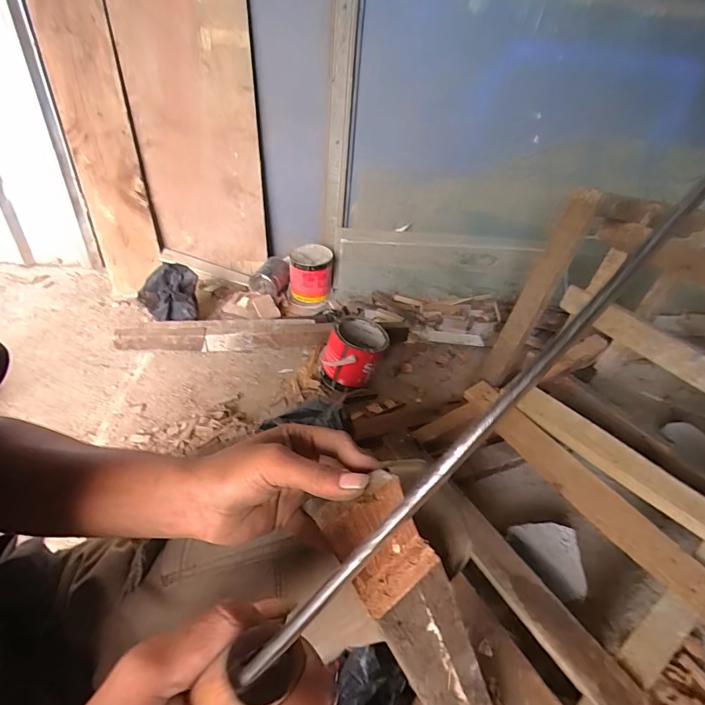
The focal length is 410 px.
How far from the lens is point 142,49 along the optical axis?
1.175 metres

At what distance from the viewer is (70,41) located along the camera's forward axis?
1.105 m

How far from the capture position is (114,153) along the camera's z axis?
48.51 inches

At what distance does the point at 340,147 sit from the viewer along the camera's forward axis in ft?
4.442

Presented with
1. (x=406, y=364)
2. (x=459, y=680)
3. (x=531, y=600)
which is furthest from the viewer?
(x=406, y=364)

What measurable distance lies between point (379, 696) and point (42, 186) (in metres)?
1.791

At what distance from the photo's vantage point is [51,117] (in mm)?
1286

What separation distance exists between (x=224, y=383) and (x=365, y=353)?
1.341 feet

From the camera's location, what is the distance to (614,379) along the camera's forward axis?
1192 mm

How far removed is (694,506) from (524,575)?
1.006 feet

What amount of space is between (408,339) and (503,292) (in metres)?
0.455

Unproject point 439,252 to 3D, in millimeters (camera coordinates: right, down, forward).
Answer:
(320, -368, 1494)

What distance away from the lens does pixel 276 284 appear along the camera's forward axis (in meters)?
1.450

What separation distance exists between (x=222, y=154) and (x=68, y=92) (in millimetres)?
422

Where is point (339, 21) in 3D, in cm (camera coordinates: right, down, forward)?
(-3.7, -94.1, 115.3)

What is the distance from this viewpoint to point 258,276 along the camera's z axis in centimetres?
145.7

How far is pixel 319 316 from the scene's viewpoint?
1349 millimetres

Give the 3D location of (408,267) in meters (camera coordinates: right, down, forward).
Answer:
(0.209, -0.316, 1.501)

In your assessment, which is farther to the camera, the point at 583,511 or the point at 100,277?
the point at 100,277

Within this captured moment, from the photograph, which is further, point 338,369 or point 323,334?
point 323,334

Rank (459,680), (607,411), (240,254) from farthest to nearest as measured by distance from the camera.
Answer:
1. (240,254)
2. (607,411)
3. (459,680)

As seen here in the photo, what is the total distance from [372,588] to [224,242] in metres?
1.401
